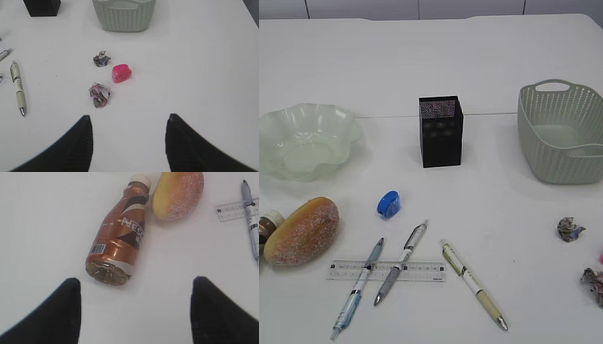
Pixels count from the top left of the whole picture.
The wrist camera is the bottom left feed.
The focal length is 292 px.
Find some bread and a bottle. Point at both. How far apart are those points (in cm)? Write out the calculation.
Bread: at (178, 188), depth ≈ 39.0 cm
Bottle: at (121, 233), depth ≈ 35.0 cm
Difference across the image ≈ 9.6 cm
Depth difference = 39.0 − 35.0 = 4.0 cm
Straight-line distance = √(difference across the image² + depth difference²) = √(9.6² + 4.0²) = 10.4 cm
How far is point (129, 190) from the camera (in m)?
0.408
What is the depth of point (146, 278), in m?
0.373
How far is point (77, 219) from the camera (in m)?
0.440
